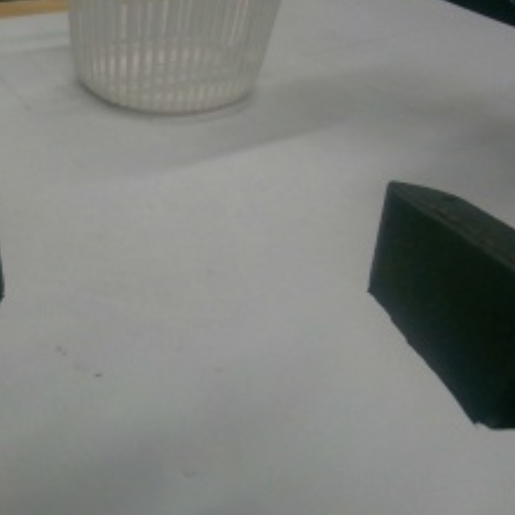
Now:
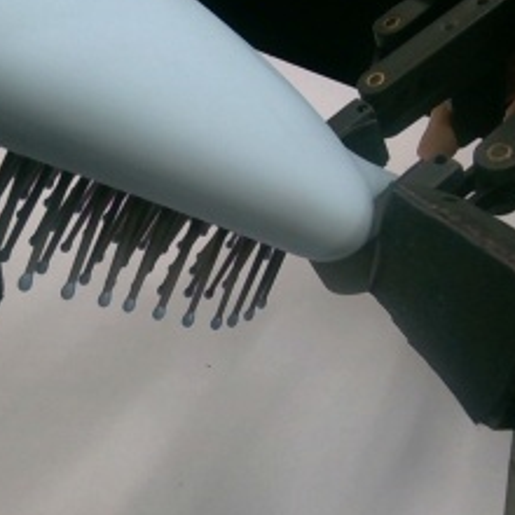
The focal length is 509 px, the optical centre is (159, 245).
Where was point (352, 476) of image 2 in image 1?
out of view
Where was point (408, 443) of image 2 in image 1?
out of view
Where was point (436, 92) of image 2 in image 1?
out of view
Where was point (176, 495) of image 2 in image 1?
hidden
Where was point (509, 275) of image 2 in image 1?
on the gripper
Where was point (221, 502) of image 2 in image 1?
out of view
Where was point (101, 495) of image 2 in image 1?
hidden
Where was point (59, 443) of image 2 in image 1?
hidden
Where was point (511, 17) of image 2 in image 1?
out of view
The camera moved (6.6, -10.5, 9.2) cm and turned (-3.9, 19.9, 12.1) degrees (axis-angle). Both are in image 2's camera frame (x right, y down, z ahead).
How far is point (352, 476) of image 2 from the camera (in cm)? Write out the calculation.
In image 1: out of view, so can't triangulate
Depth by eye: about 19.0 cm
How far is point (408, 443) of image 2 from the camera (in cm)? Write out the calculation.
In image 1: out of view, so can't triangulate
Depth by eye: about 20.6 cm
